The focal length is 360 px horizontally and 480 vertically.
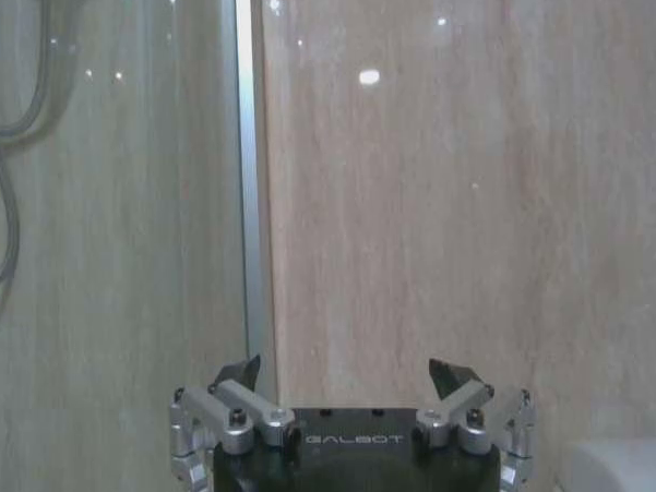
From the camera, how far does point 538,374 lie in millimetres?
426

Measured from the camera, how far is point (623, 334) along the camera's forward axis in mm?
410

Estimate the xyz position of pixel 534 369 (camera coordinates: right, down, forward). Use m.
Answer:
(0.255, 0.115, 0.427)

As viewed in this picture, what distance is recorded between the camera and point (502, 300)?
1.412 feet

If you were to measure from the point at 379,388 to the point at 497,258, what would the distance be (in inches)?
7.43

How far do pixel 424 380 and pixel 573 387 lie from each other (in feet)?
0.587

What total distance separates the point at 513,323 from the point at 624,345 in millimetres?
127

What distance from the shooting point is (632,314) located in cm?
40.9

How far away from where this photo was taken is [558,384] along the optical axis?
0.421 m

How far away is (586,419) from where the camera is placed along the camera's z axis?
1.355 ft

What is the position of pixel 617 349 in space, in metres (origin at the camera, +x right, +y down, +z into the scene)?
(0.346, 0.093, 0.411)

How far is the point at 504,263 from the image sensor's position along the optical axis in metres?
0.426

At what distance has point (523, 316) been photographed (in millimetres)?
429

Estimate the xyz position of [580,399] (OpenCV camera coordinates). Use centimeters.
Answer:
(30.6, 14.0, 41.6)

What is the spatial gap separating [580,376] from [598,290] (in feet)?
0.267

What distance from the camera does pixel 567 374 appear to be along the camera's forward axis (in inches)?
16.52

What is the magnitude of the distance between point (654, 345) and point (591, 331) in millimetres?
68

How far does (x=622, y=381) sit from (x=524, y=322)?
12.1 cm
